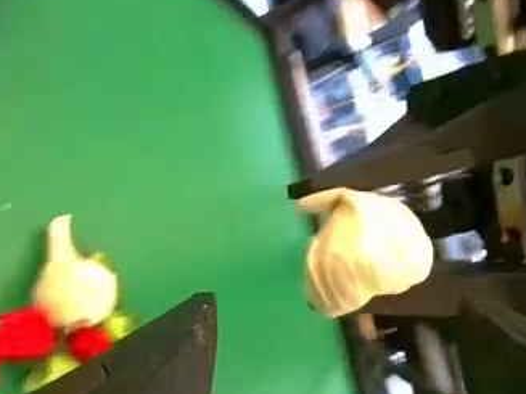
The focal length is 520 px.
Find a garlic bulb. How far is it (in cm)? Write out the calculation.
Pixel: (370, 250)
Edges: (307, 259), (424, 230)
Size in pixels = √((424 - 307)² + (259 - 230)²) = 121 px
Physical size ≈ 3.2 cm
Distance from the camera = focal length · physical size / size in pixels = 520 · 3.2 / 121 = 13.8 cm
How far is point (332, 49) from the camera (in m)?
2.34
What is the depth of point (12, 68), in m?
0.33
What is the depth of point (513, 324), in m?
0.09
